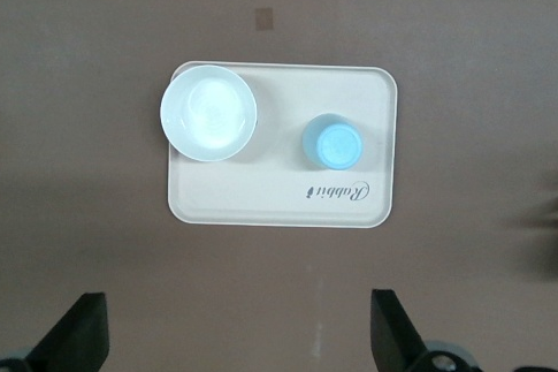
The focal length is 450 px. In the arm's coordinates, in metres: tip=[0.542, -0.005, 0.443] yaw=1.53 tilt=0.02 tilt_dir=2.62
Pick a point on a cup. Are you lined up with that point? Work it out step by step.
Cup: at (330, 139)
Going straight down, the gripper lands at: (260, 151)
Error right in the picture ≈ 0.084 m
Error up in the picture ≈ 0.023 m
Picture right, in the arm's axes = (cos(yaw), sin(yaw)) = (cos(1.53), sin(1.53)) = (0.041, 0.999)
Picture up, in the arm's axes = (-sin(yaw), cos(yaw)) = (-0.999, 0.041)
Move = error right × picture right + error up × picture up = 0.084 × (0.041, 0.999) + 0.023 × (-0.999, 0.041) = (-0.020, 0.085) m
New position = tip + move = (0.542, -0.005) + (-0.020, 0.085) = (0.522, 0.080) m
Length of the move = √((-0.020)² + 0.085²) = 0.087 m
Lined up (within 0.02 m)? 0.087 ≥ 0.02, so no
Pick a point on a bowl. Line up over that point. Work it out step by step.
Bowl: at (208, 103)
Going straight down, the gripper lands at: (260, 151)
Error right in the picture ≈ -0.066 m
Error up in the picture ≈ 0.068 m
Picture right, in the arm's axes = (cos(yaw), sin(yaw)) = (cos(1.53), sin(1.53)) = (0.041, 0.999)
Picture up, in the arm's axes = (-sin(yaw), cos(yaw)) = (-0.999, 0.041)
Move = error right × picture right + error up × picture up = -0.066 × (0.041, 0.999) + 0.068 × (-0.999, 0.041) = (-0.071, -0.063) m
New position = tip + move = (0.542, -0.005) + (-0.071, -0.063) = (0.471, -0.068) m
Length of the move = √((-0.071)² + (-0.063)²) = 0.095 m
Already lined up (within 0.02 m)? 0.095 ≥ 0.02, so no
